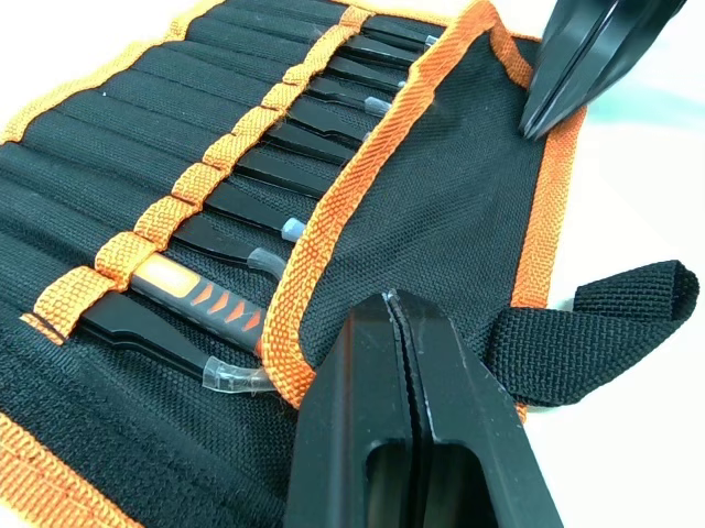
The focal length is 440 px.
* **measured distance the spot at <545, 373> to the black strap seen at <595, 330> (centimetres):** 1.4
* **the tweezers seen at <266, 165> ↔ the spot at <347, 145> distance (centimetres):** 2.7
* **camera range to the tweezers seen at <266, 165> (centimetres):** 12.4
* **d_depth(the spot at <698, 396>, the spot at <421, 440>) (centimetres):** 3.6
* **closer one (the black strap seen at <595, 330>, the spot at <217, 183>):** black strap seen at <595, 330>
